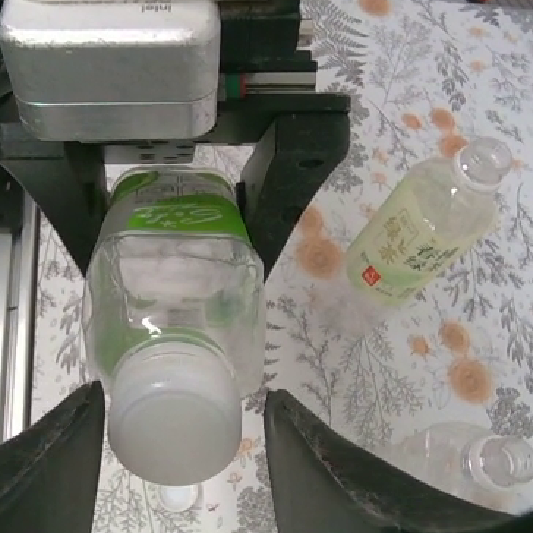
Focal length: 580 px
Which side of the image has the pale round screw cap @ (176, 431) in it, left or right? Answer in JSON. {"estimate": "left"}
If the pale round screw cap @ (176, 431) must end up exactly halfway across the photo, which way does it travel, left or right? Answer in JSON. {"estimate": "right"}
